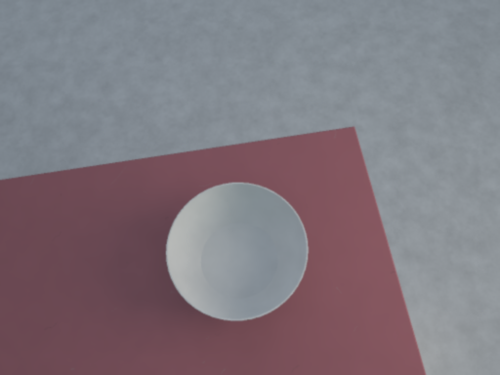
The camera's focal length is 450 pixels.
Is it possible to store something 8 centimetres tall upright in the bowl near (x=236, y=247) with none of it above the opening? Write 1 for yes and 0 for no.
0

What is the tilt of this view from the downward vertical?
Approximately 24°.

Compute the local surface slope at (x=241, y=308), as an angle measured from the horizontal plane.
Approximately 50°.

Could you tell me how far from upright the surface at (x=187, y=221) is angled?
Approximately 25°.

